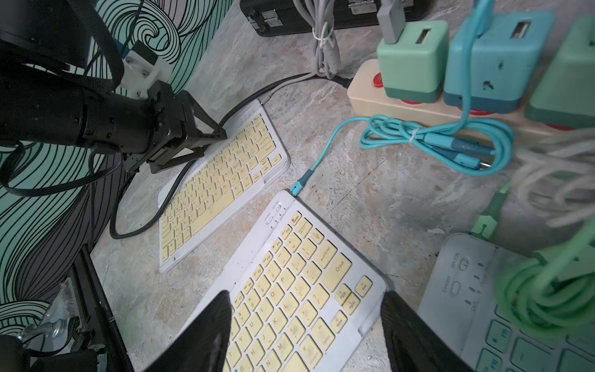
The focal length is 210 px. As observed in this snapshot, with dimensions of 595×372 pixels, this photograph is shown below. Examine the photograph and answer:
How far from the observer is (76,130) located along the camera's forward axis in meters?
0.18

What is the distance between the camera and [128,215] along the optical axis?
1.382 ft

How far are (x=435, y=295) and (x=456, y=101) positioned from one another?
0.424 ft

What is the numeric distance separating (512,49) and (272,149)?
0.23 metres

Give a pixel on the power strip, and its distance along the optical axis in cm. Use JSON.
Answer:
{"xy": [363, 96], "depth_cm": 20.6}

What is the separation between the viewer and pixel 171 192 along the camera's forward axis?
363 mm

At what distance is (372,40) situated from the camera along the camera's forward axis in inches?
10.50

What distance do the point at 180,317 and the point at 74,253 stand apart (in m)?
0.42

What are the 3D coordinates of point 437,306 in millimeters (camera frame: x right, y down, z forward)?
(92, 79, 143)

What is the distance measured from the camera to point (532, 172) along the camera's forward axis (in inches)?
3.46

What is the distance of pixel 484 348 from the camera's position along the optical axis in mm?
127

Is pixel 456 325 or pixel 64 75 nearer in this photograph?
pixel 456 325

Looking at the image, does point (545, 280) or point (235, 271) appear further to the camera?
point (235, 271)

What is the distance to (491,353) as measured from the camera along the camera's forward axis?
12.4 cm

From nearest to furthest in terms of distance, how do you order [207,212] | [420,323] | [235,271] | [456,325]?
1. [420,323]
2. [456,325]
3. [235,271]
4. [207,212]

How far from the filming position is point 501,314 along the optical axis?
5.04 inches

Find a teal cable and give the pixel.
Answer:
[324,151]

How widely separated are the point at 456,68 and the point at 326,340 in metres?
0.20

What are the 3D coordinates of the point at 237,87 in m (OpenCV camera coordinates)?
(-0.121, -0.167, 0.390)
